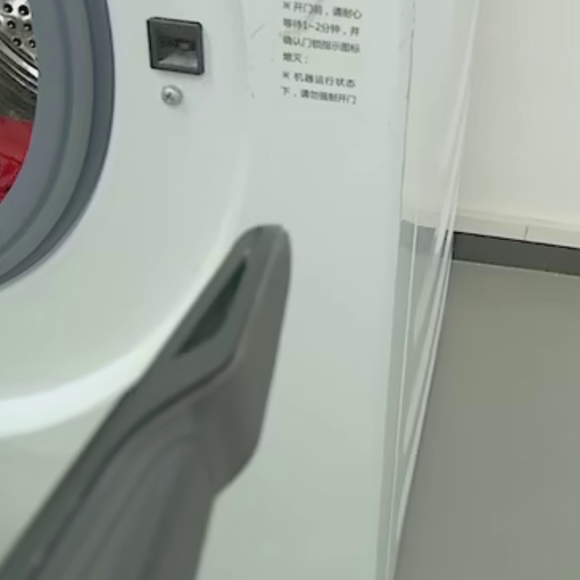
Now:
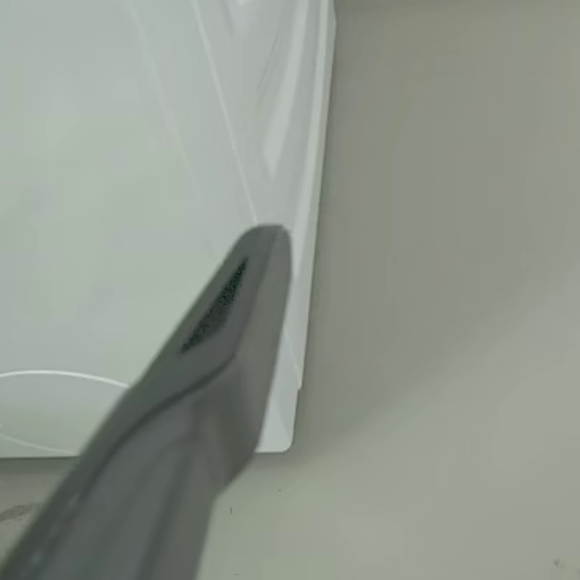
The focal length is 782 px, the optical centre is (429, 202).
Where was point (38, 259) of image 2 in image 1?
[243, 493]
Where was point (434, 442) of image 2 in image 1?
out of view
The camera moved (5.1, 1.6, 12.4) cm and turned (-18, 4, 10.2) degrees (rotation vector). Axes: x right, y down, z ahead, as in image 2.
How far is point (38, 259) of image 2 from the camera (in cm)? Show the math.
In image 1: (243, 493)
Lens distortion: small
Corrected for the turn = (243, 493) rotated by (18, -4, -10.2) degrees = (230, 270)
Parallax in x = 230 - 38 = 192 px
Pixels from centre = 230 - 429 = -199 px
Depth = (focal length · move right - pixels from centre · move ahead) / parallax = (782 · 5.1 - (-199) · 12.4) / 192 = (3988.2 - (-2467.6)) / 192 = 6455.8 / 192 = 33.6 cm
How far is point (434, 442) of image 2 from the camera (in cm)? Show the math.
In image 1: out of view, so can't triangulate
Depth ≈ 52.6 cm
